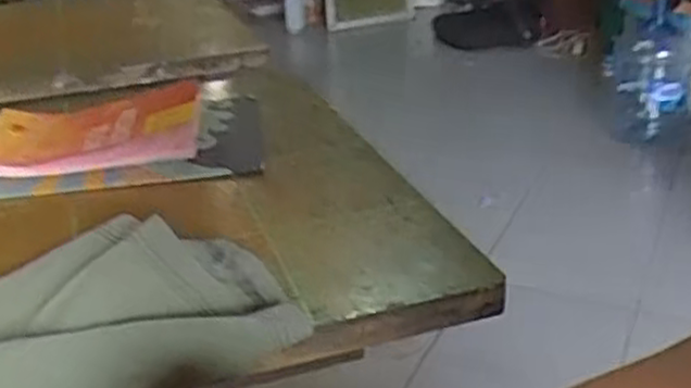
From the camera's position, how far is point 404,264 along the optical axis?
410mm

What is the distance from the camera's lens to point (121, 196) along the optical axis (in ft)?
1.655

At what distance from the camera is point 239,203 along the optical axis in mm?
486

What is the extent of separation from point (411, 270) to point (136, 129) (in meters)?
0.248

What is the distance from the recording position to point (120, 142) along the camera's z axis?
546 mm

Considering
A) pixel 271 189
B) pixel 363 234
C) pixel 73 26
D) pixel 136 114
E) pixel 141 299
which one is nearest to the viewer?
pixel 141 299

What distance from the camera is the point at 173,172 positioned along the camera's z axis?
1.742 feet

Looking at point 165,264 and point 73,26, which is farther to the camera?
point 73,26

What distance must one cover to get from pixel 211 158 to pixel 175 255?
6.80 inches

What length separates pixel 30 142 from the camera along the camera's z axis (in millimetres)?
557

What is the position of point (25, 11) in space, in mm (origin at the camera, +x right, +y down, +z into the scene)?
(-442, -252, 1109)

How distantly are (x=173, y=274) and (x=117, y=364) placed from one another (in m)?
0.061

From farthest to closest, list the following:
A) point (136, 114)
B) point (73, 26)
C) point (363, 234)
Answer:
point (73, 26), point (136, 114), point (363, 234)

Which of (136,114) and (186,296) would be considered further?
(136,114)

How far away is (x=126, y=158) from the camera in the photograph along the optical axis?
53.4 centimetres

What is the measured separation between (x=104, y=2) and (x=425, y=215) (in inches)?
29.43

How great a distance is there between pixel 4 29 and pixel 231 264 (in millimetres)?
894

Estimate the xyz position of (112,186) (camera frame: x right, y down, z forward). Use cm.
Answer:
(-15.2, -0.5, 52.3)

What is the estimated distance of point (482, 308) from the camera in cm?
39.3

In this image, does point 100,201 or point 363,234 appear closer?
point 363,234

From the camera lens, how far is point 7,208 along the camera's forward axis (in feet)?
1.621

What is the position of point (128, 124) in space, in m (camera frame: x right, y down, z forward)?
(-0.152, -0.049, 0.566)
